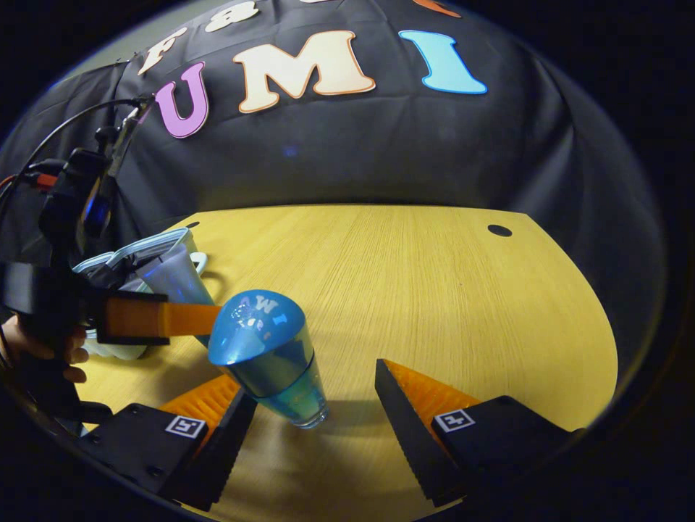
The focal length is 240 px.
For the spot at <355, 102> and the spot at <325, 442>, how much farther from the camera is the first? Measure in cm. Number only. 32.2
How far away from the viewer does the spot at <202, 187> sit? Measure in cm. Number only. 67.2
Along the viewing direction, how far away is the spot at <494, 344>? Measure in cm. Number only. 21.5
depth from camera for the spot at <379, 423>
Measure in cm. Number only. 15.7
distance the spot at <355, 102> and the spot at <379, 423>
Measure in cm. Number only. 68.4
Between the spot at <296, 269> and the spot at <287, 407>, which is nearer the lens? spot at <287, 407>
